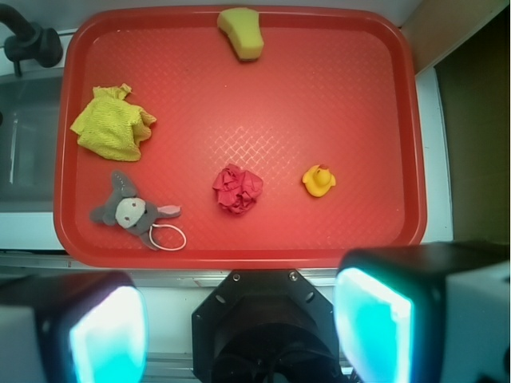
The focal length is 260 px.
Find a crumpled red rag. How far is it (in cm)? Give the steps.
Position in the image: (237, 189)
Opposite edges: (216, 179), (256, 201)
Size in the image = sqrt((256 - 216)^2 + (201 - 179)^2) = 46 px
Actual size ≈ 4.7 cm
Distance from the camera = focal length * actual size / size in the image = 260 * 4.7 / 46 = 26.6 cm
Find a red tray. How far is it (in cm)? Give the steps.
Position in the image: (319, 96)
Opposite edges: (58, 138), (420, 138)
Size in the image = 420 - 58 = 362 px
Actual size ≈ 40.9 cm
Distance from the camera = focal length * actual size / size in the image = 260 * 40.9 / 362 = 29.4 cm
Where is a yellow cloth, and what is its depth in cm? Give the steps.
Position in the image: (112, 128)
Opposite edges: (86, 106), (148, 138)
Size in the image = sqrt((148 - 86)^2 + (138 - 106)^2) = 70 px
Actual size ≈ 6.9 cm
Distance from the camera = focal length * actual size / size in the image = 260 * 6.9 / 70 = 25.6 cm
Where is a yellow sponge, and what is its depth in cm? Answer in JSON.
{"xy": [241, 33], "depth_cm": 28.3}
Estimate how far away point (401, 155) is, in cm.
30.2
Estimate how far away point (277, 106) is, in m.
0.302
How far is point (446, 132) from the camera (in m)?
0.309
